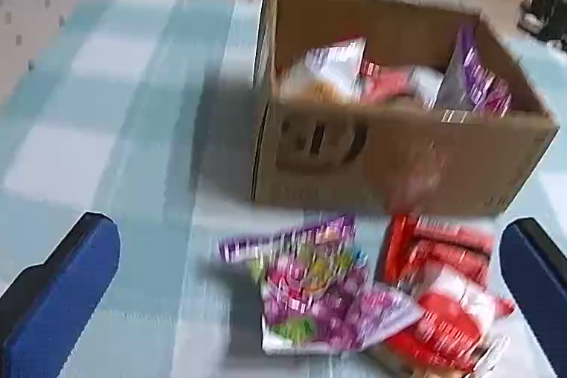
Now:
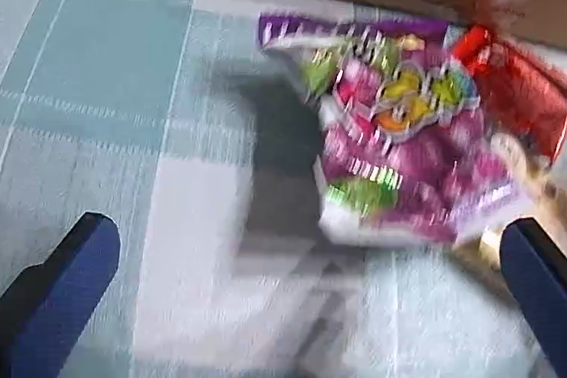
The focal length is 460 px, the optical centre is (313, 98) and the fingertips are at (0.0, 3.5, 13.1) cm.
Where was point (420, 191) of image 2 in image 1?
[330, 322]
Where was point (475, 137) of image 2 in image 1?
[360, 284]
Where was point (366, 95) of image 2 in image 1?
[295, 274]
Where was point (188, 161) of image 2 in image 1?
[194, 323]
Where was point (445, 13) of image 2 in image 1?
[372, 208]
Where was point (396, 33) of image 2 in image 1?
[324, 231]
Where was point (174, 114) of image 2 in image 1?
[185, 295]
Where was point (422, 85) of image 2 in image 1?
[329, 262]
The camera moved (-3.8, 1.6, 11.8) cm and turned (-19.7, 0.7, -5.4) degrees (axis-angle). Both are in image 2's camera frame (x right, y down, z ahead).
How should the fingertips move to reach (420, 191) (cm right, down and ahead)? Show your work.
Match in image 1: (330, 322)
Lens distortion: noticeable, but triangulation still works here
Corrected for the turn = (330, 322) rotated by (19.7, -0.7, 5.4) degrees = (311, 149)
Disparity in x = 311 - 420 = -109 px
Pixels from centre = 311 - 313 = -2 px
Depth = (focal length * move right - pixels from centre * move ahead) / disparity = (460 * (-3.8) - (-2) * 11.8) / (-109) = (-1748 - (-23.6)) / (-109) = -1724.4 / (-109) = 15.8 cm
Right of the camera = (x - centre x) * depth / focal length = (420 - 313) * 15.8 / 460 = 3.7 cm
Down from the camera = (y - centre y) * depth / focal length = (191 - 98) * 15.8 / 460 = 3.2 cm
Offset = (right, down, depth) - fingertips = (3.7, 3.2, 15.8) - (0.0, 3.5, 13.1) = (3.7, -0.3, 2.7) cm
Between the fingers? no
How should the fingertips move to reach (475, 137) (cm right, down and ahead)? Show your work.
Match in image 1: (360, 284)
Lens distortion: noticeable, but triangulation still works here
Corrected for the turn = (360, 284) rotated by (19.7, -0.7, 5.4) degrees = (342, 120)
Disparity in x = 342 - 475 = -133 px
Pixels from centre = 342 - 313 = 29 px
Depth = (focal length * move right - pixels from centre * move ahead) / disparity = (460 * (-3.8) - 29 * 11.8) / (-133) = (-1748 - 342.2) / (-133) = -2090.2 / (-133) = 15.7 cm
Right of the camera ~ 5.8 cm
Down from the camera ~ 1.4 cm
Offset = (right, down, depth) - fingertips = (5.8, 1.4, 15.7) - (0.0, 3.5, 13.1) = (5.8, -2.1, 2.6) cm
Between the fingers? no
